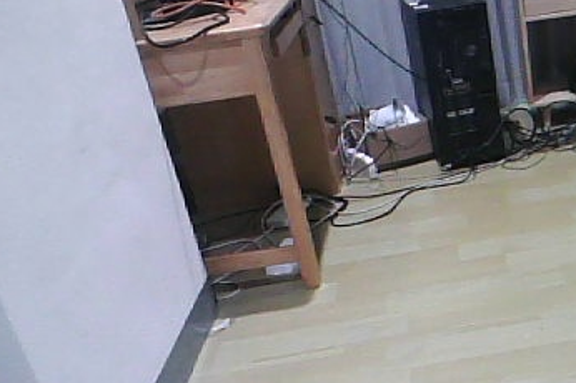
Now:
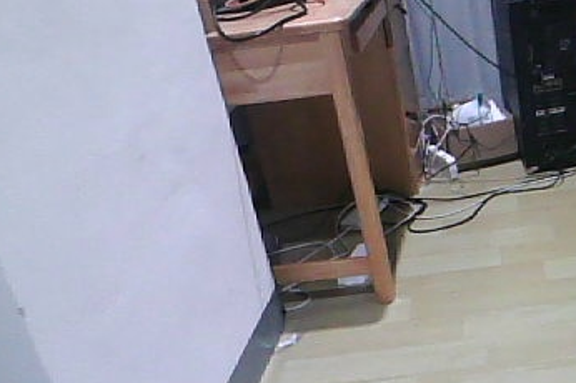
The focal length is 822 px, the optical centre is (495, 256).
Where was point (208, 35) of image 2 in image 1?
[138, 43]
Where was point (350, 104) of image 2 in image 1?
[272, 104]
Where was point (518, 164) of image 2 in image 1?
[433, 162]
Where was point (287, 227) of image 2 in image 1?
[213, 227]
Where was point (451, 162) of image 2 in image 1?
[370, 162]
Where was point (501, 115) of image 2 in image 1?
[416, 118]
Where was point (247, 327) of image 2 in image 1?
[183, 310]
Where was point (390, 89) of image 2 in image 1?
[309, 94]
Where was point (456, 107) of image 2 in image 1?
[373, 112]
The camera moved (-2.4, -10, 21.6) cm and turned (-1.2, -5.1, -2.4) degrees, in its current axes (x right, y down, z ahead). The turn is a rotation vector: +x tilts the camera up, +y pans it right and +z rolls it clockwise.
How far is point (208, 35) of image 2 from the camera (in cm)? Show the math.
Match in image 1: (138, 43)
Lens distortion: small
With the camera's turn undone = (138, 43) rotated by (1.2, 5.1, 2.4) degrees = (229, 19)
Parallax in x = 229 - 208 = 21 px
Pixels from centre = 229 - 495 = -266 px
Depth = (focal length * move right - pixels from centre * move ahead) / parallax = (822 * (-2.4) - (-266) * 21.6) / 21 = (-1972.8 - (-5745.6)) / 21 = 3772.8 / 21 = 179.7 cm
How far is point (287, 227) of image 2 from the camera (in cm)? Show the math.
Match in image 1: (213, 227)
Lens distortion: small
With the camera's turn undone = (213, 227) rotated by (1.2, 5.1, 2.4) degrees = (294, 201)
Parallax in y = 201 - 227 = -26 px
Pixels from centre = 201 - 256 = -55 px
Depth = (focal length * move down - pixels from centre * move ahead) / parallax = (822 * (-10) - (-55) * 21.6) / (-26) = (-8220 - (-1188)) / (-26) = -7032 / (-26) = 270.5 cm
